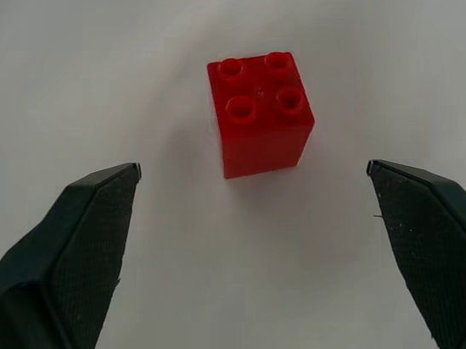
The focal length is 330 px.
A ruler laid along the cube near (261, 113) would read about 4.5 cm.
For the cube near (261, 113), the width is 3.2 cm.
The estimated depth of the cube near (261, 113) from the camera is 11.3 cm.
